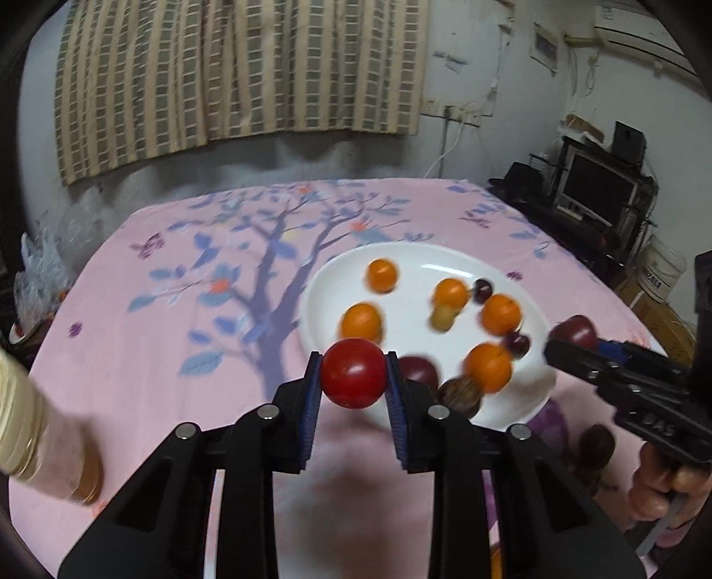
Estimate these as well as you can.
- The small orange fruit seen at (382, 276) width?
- 1.3 inches
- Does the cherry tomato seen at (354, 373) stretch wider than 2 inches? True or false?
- false
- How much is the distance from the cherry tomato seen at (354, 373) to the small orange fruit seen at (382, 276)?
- 7.7 inches
